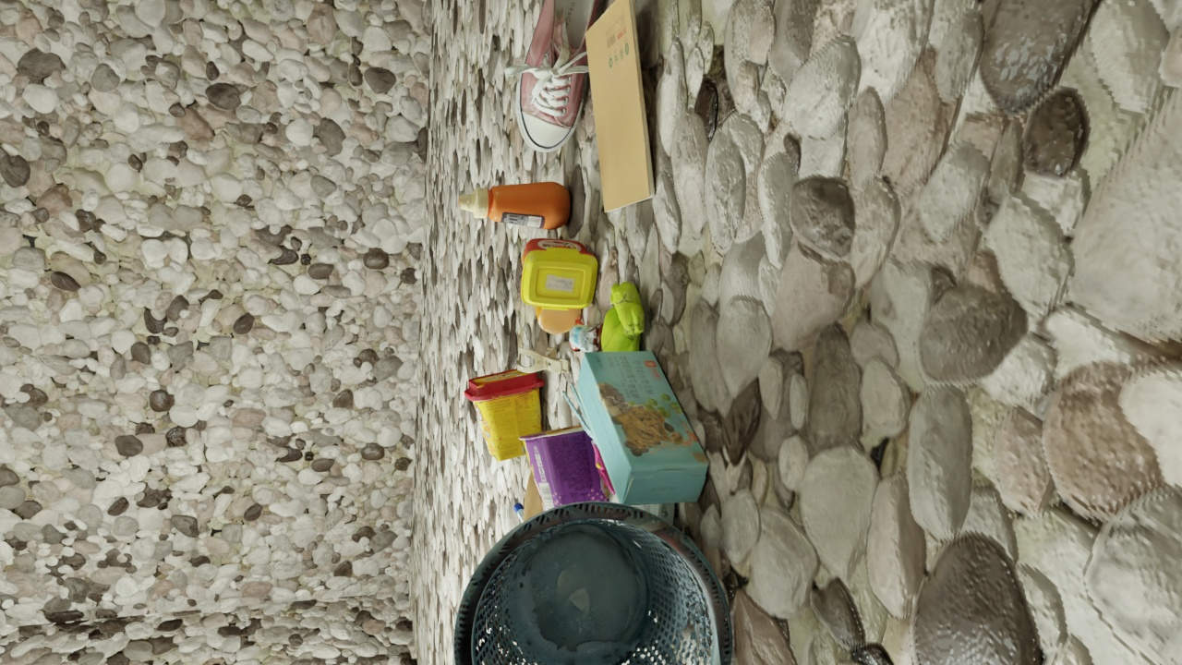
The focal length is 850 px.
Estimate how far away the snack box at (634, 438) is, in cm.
79.9
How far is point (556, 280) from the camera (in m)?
1.119
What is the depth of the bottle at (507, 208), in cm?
115.0
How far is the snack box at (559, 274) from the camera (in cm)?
106.0
